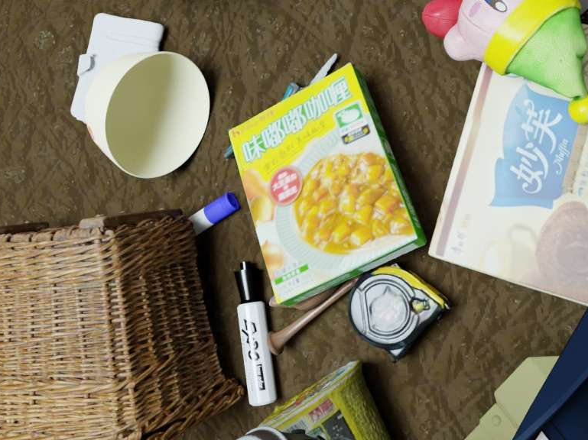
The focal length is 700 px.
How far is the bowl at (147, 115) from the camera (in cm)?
65.6
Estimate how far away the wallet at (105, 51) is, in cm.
71.2
